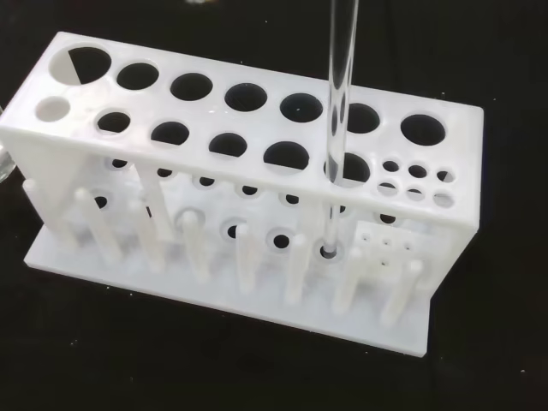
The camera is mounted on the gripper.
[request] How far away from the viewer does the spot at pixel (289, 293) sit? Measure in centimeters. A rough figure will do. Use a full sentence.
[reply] From the lens, the spot at pixel (289, 293) is about 28 cm away.
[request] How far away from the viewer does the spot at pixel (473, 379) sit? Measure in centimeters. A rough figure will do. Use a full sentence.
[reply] From the lens, the spot at pixel (473, 379) is about 28 cm away.
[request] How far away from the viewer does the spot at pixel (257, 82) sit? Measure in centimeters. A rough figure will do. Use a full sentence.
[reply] From the lens, the spot at pixel (257, 82) is about 27 cm away.
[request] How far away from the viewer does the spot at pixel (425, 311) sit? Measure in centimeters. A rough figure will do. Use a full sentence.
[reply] From the lens, the spot at pixel (425, 311) is about 29 cm away.
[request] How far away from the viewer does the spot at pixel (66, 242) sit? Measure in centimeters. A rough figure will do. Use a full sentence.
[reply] From the lens, the spot at pixel (66, 242) is about 30 cm away.
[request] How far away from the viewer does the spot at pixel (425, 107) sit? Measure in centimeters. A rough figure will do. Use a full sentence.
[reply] From the lens, the spot at pixel (425, 107) is about 26 cm away.
